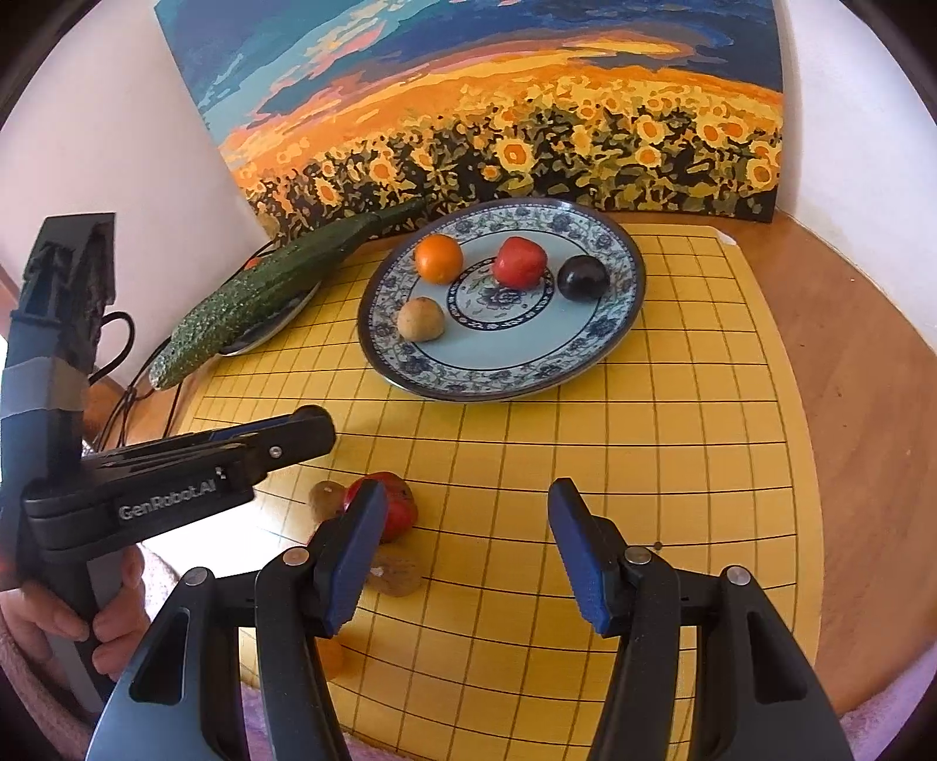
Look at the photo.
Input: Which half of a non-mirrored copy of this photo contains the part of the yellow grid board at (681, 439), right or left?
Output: Right
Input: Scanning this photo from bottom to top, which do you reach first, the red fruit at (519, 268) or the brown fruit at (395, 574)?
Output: The brown fruit
